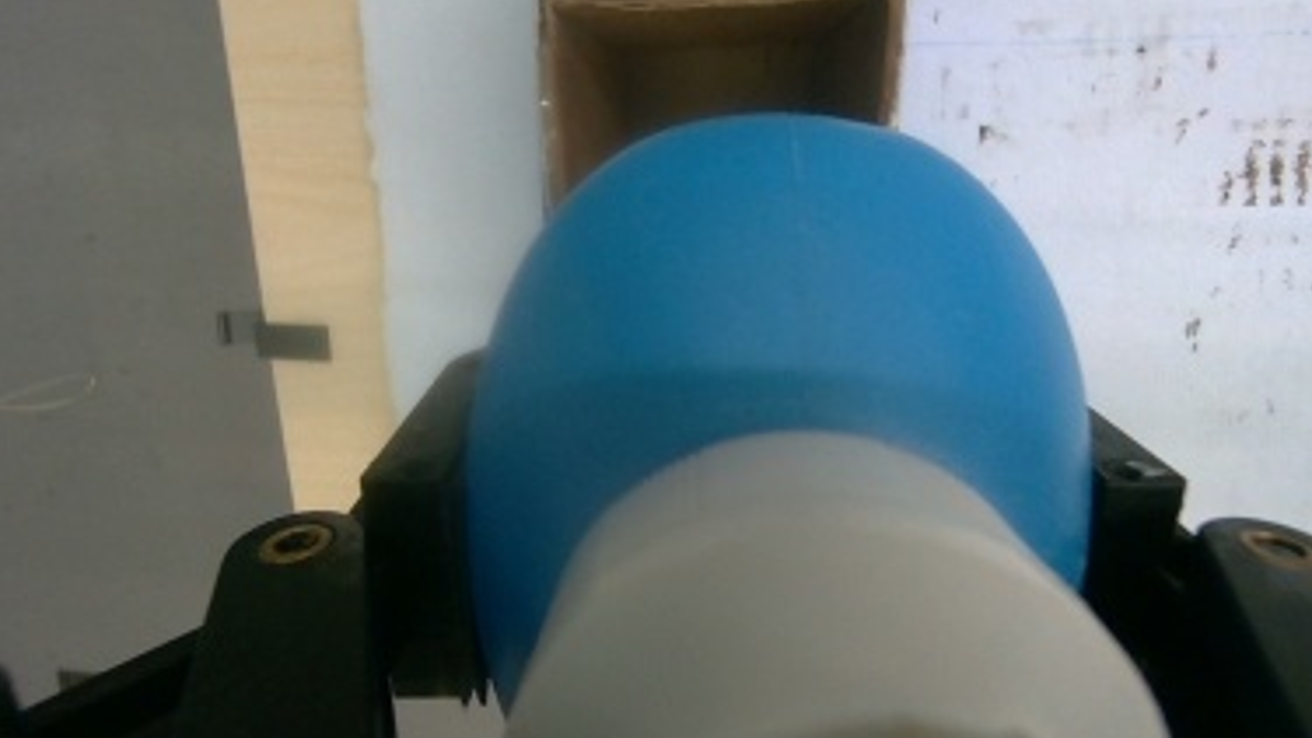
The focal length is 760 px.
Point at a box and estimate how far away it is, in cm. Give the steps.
Pixel: (666, 15)
Endpoints: (544, 64), (897, 64)
Span in pixels = 897 − 544 = 353 px
True span ≈ 9.8 cm
Distance = focal length × true span ÷ span in pixels = 760 × 9.8 ÷ 353 = 21.1 cm
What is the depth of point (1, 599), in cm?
126.0
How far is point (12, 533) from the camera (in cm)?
122.4
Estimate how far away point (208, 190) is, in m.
1.055
